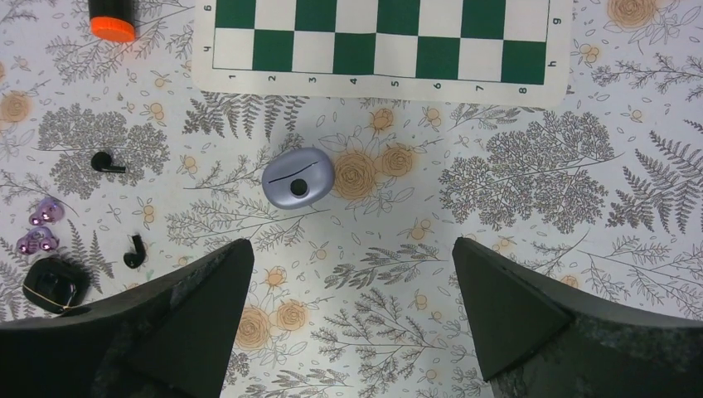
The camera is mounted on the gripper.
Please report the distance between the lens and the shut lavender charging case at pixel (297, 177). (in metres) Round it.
Its depth is about 0.30 m.
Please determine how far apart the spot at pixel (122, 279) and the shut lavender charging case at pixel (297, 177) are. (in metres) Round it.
Around 0.20 m, point to point.
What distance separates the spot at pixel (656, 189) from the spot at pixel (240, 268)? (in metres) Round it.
About 0.35 m apart.
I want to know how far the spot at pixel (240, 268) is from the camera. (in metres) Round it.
It's 0.14 m away.
